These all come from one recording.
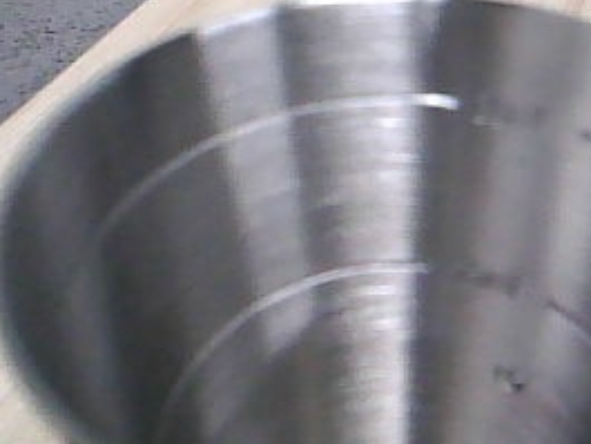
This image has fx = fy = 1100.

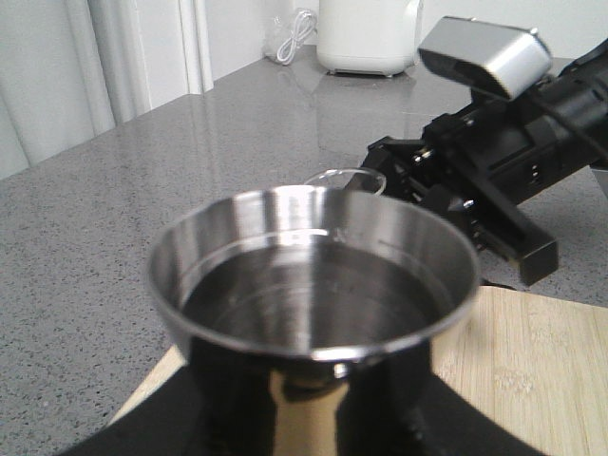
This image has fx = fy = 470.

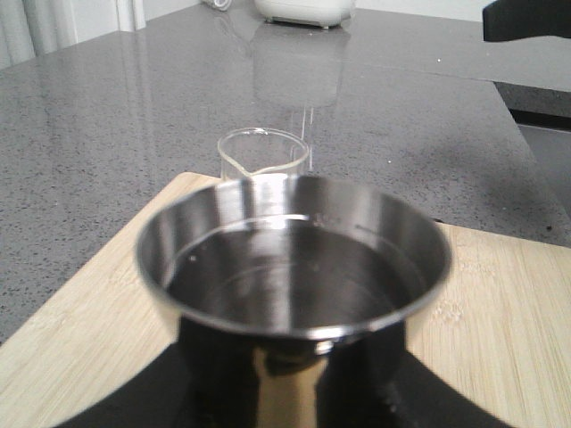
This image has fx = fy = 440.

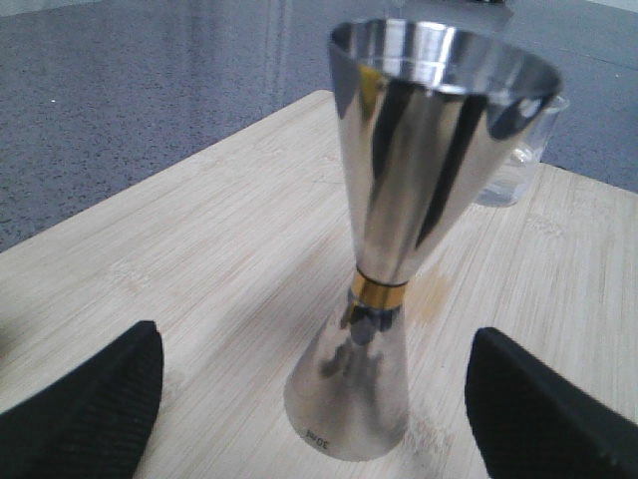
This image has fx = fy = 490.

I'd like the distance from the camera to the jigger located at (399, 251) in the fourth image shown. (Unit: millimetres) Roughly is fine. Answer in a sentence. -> By my estimate, the jigger located at (399, 251) in the fourth image shown is 116 millimeters from the camera.
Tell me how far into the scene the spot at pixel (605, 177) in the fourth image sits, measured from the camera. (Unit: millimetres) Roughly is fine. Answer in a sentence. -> Seen from the camera, the spot at pixel (605, 177) in the fourth image lies at a depth of 379 millimeters.
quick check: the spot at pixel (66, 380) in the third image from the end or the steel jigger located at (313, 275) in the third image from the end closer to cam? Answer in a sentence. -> Of the steel jigger located at (313, 275) in the third image from the end and the spot at pixel (66, 380) in the third image from the end, the one nearer the lens is the steel jigger located at (313, 275) in the third image from the end.
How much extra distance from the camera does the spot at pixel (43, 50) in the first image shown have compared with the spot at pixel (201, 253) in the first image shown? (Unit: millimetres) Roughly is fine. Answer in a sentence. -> The spot at pixel (43, 50) in the first image shown is farther from the camera than the spot at pixel (201, 253) in the first image shown by 213 millimeters.
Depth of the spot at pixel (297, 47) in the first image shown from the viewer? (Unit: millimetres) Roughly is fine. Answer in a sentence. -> Seen from the camera, the spot at pixel (297, 47) in the first image shown lies at a depth of 118 millimeters.
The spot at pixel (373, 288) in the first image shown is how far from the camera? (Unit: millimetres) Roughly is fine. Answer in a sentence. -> Along the camera's viewing axis, the spot at pixel (373, 288) in the first image shown is 133 millimeters out.
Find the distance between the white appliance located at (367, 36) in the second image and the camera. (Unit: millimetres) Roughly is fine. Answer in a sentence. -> The white appliance located at (367, 36) in the second image has a depth from the camera of 944 millimeters.
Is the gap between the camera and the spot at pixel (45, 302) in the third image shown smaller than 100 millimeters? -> No
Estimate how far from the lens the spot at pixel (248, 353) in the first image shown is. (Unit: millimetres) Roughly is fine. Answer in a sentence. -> The spot at pixel (248, 353) in the first image shown appears at a camera distance of 129 millimeters.
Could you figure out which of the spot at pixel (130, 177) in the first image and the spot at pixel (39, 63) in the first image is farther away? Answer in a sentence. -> Of the spot at pixel (130, 177) in the first image and the spot at pixel (39, 63) in the first image, the more remote from the camera is the spot at pixel (39, 63) in the first image.
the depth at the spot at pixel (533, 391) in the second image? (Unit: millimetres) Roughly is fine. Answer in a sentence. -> Measured from the camera, the spot at pixel (533, 391) in the second image is 248 millimeters away.
